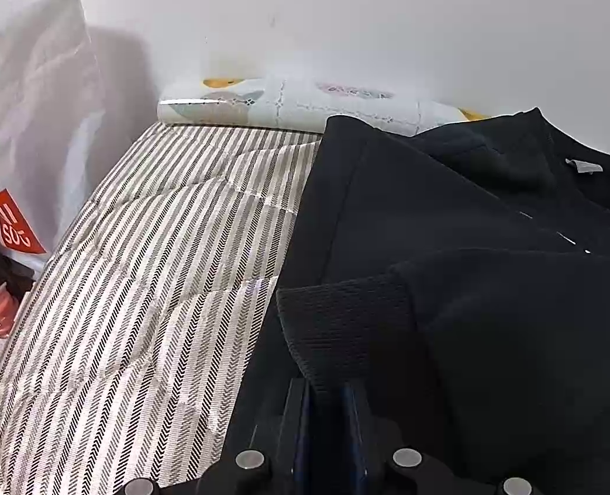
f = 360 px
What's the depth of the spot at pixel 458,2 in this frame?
0.261 metres.

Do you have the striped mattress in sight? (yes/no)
Yes.

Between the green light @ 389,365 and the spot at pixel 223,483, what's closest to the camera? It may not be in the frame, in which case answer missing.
missing

